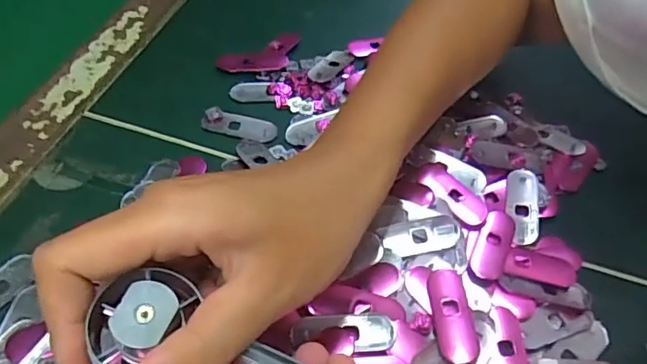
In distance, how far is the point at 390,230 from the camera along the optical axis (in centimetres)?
29.8

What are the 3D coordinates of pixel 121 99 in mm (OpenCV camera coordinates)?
(-136, -56, 366)

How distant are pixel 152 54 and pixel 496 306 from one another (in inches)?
11.57

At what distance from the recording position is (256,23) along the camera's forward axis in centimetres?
44.4

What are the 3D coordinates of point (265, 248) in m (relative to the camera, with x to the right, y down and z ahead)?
(-0.020, 0.023, 0.190)

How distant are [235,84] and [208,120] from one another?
0.039 meters

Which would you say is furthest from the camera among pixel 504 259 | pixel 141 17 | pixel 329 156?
pixel 141 17

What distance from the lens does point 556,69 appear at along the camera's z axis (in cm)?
40.2

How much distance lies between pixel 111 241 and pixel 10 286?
14.6 centimetres

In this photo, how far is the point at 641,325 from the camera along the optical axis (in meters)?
0.290

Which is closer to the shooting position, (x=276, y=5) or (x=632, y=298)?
(x=632, y=298)

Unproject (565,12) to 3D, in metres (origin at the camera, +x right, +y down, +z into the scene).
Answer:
(0.139, -0.097, 0.310)

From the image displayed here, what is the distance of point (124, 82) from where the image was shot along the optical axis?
1.242 ft

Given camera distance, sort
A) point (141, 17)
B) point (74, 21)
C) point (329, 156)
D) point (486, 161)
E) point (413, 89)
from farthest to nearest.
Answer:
point (74, 21) → point (141, 17) → point (486, 161) → point (413, 89) → point (329, 156)

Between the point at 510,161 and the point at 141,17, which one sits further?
the point at 141,17

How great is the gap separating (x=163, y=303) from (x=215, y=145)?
187 millimetres

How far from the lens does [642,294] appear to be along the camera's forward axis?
303 mm

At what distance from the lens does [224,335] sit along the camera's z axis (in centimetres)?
17.1

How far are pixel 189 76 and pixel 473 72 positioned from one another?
19.5 cm

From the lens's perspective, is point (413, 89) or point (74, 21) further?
point (74, 21)

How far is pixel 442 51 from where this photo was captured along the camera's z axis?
29.2cm

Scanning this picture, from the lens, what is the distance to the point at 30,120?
1.156 feet

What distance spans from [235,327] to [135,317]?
3.1cm
